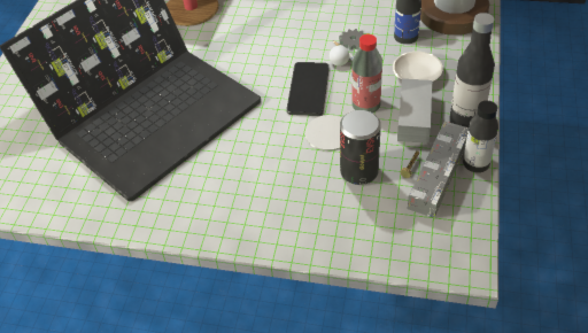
how far apart the bottle seen at (473, 72) and the phone seen at (308, 88)
Tell me briefly. Answer: About 1.1 feet, straight-line.
What is the distance between the camera and the laptop seen at (124, 84)? Tell me briefly. Answer: Estimated at 4.6 feet.
Could you figure out which of the phone seen at (308, 88) and the bottle seen at (473, 72) is farther away? Answer in a sentence. Answer: I think the phone.
Distance from camera: which is greater, the spot at (145, 64) or the spot at (517, 60)? Answer in a sentence. Answer: The spot at (517, 60) lies farther out.
depth of the spot at (255, 332)
Tell me briefly. Answer: Roughly 6.9 feet.
how far is it the spot at (145, 64) to the laptop seen at (124, 84)
Tell me briefly. Answer: ~0.2 feet
Let me know the depth of the spot at (4, 217). Tell me briefly. Answer: Estimated at 4.1 feet.
